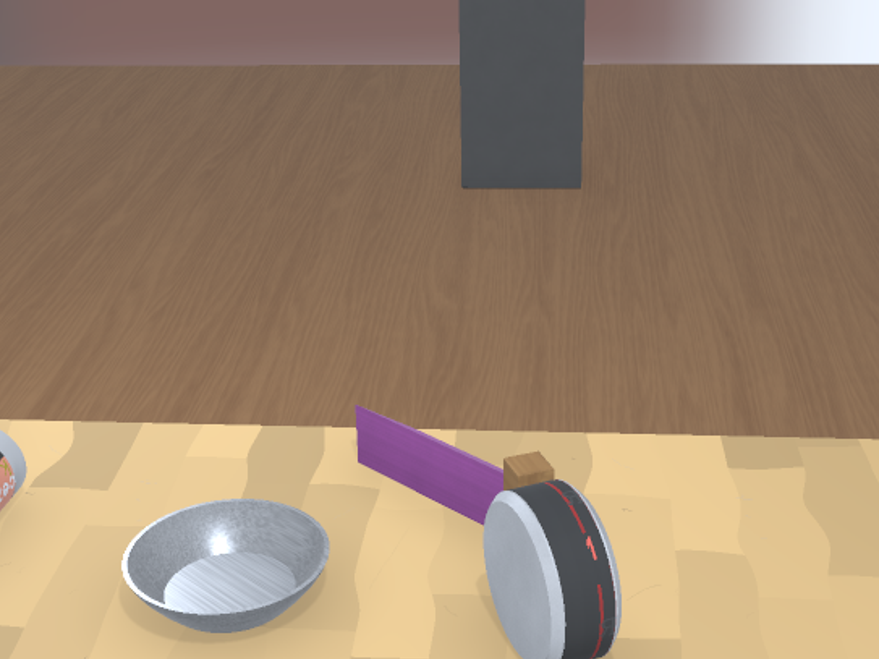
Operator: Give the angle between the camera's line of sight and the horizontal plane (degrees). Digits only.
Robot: 25
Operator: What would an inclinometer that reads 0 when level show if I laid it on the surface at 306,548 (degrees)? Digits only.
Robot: 52
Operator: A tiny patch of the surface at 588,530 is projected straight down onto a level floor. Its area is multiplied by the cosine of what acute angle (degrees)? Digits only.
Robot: 32
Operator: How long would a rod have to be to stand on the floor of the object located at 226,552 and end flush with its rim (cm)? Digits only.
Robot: 2.2
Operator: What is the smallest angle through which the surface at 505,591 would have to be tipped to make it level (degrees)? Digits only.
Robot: 90
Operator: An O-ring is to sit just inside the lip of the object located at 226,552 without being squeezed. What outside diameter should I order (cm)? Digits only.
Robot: 10.0
